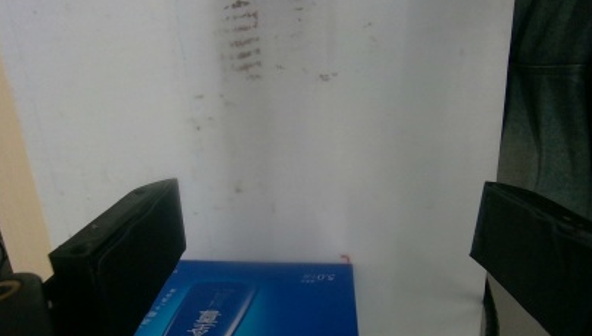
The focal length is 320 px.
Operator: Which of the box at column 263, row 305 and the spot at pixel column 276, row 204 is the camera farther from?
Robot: the spot at pixel column 276, row 204
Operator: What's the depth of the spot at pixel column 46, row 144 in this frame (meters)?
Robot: roughly 0.353 meters
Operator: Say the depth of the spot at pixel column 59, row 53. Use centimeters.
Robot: roughly 32.6 centimeters
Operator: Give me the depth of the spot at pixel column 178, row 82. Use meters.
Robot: roughly 0.320 meters
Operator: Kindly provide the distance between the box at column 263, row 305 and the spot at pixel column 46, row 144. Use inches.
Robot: roughly 11.8 inches
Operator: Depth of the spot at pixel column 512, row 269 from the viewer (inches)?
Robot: roughly 3.2 inches
